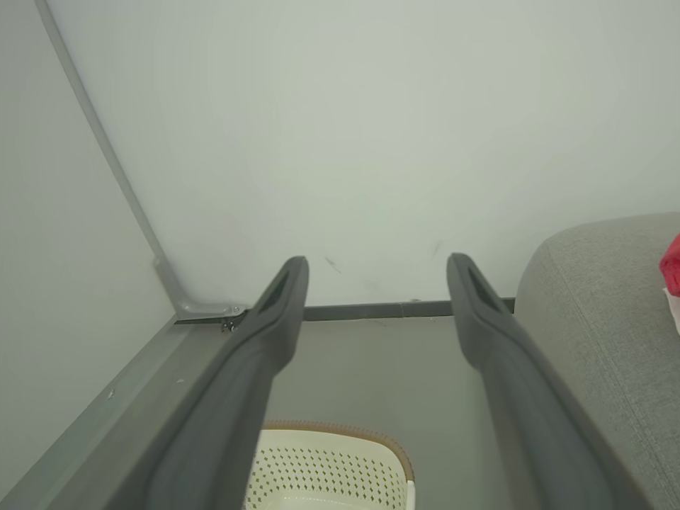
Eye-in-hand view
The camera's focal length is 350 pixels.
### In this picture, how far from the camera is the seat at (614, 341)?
The seat at (614, 341) sits about 31.3 cm away.

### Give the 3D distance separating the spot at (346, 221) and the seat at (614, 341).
I get 63.8 cm.

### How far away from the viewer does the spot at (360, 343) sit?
About 92.3 cm.

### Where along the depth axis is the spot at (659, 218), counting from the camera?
Its depth is about 44.3 cm.

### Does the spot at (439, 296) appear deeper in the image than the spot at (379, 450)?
Yes.

